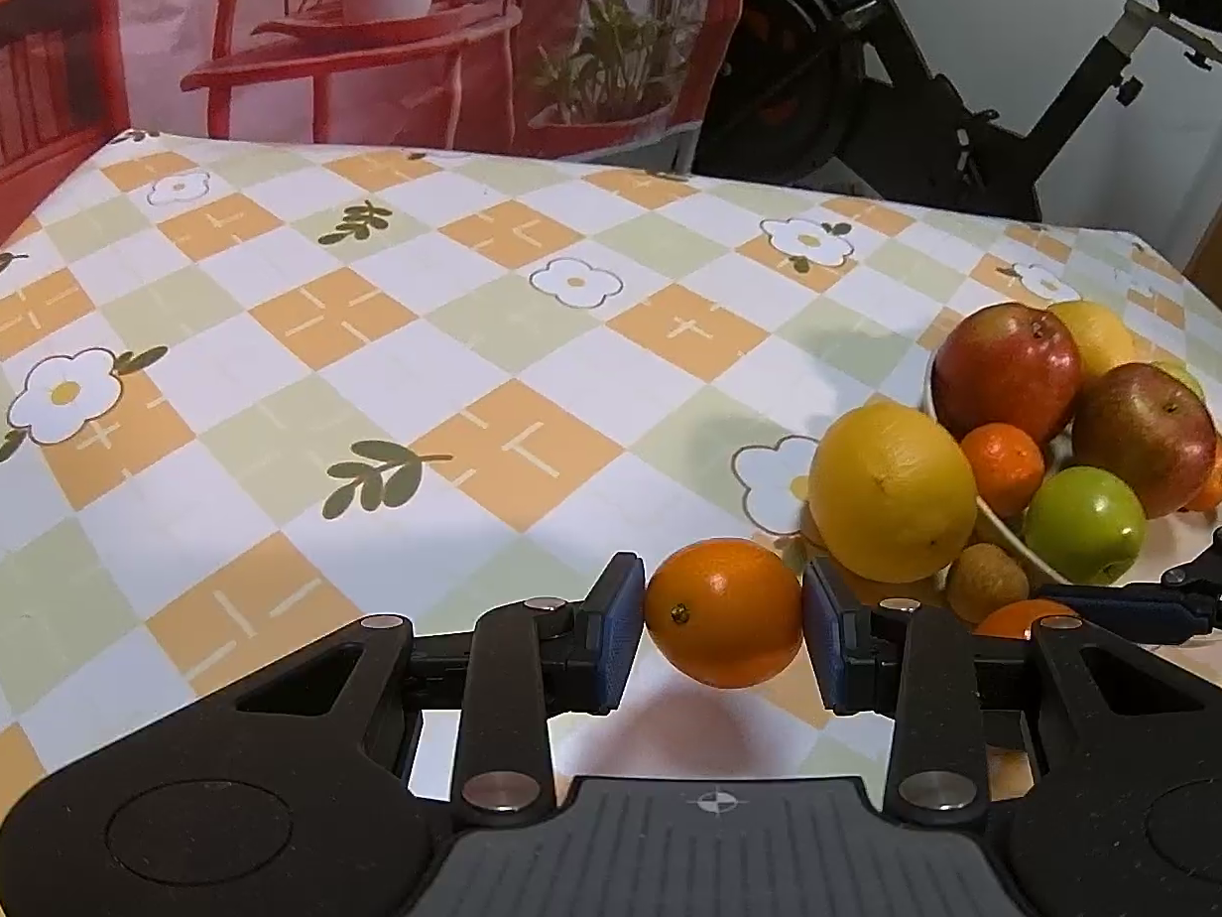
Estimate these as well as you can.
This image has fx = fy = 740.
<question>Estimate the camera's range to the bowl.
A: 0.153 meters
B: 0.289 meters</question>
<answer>B</answer>
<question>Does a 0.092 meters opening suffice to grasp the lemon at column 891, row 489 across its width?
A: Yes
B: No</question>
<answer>A</answer>
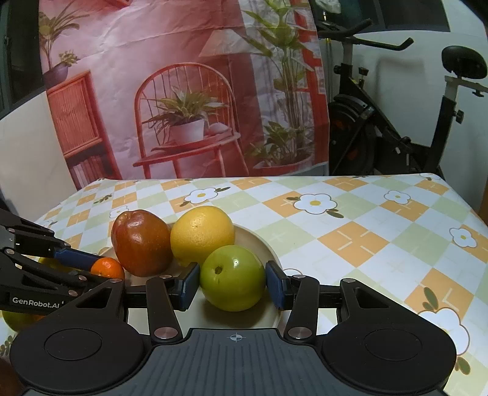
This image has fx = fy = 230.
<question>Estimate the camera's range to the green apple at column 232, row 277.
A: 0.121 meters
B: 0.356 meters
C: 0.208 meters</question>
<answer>A</answer>
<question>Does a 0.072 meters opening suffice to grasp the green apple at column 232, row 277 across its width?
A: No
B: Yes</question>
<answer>B</answer>
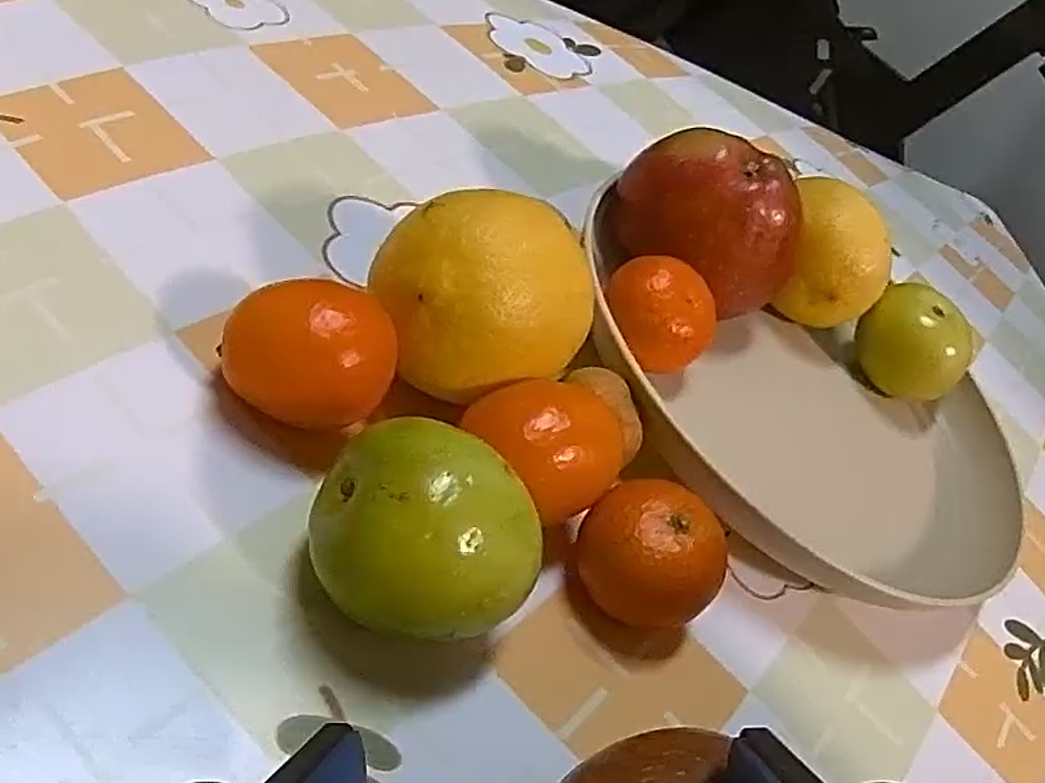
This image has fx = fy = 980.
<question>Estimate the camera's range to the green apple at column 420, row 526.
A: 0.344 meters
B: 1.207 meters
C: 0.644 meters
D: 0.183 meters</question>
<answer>D</answer>
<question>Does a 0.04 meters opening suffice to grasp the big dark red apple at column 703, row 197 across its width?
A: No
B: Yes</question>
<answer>A</answer>
